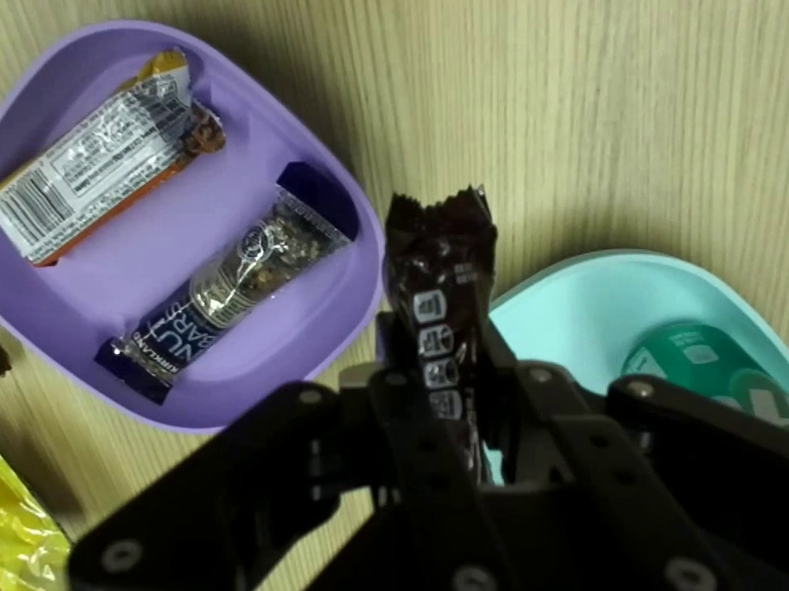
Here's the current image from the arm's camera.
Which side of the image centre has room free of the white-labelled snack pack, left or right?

right

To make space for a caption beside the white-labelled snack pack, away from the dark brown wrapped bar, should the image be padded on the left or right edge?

left

